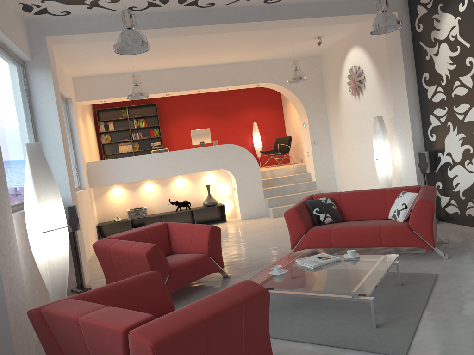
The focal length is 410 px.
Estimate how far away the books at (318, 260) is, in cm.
405.9
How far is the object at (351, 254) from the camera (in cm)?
406.2
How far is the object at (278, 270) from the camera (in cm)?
386.4
